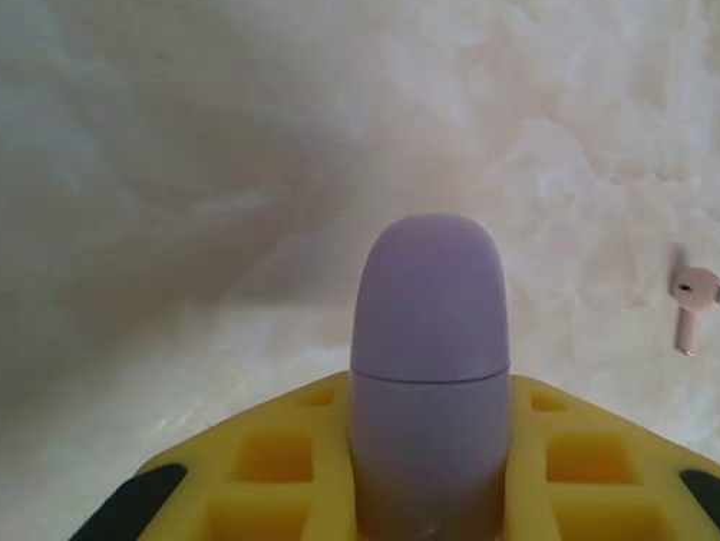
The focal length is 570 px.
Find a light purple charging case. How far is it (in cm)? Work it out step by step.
Pixel: (429, 429)
Edge pixels: (350, 377), (508, 377)
Span in the image = 508 - 350 = 158 px
Physical span ≈ 1.9 cm
Depth = focal length * physical span / span in the image = 570 * 1.9 / 158 = 6.9 cm
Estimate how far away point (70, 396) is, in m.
0.096
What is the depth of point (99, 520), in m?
0.055
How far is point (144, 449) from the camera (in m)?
0.103
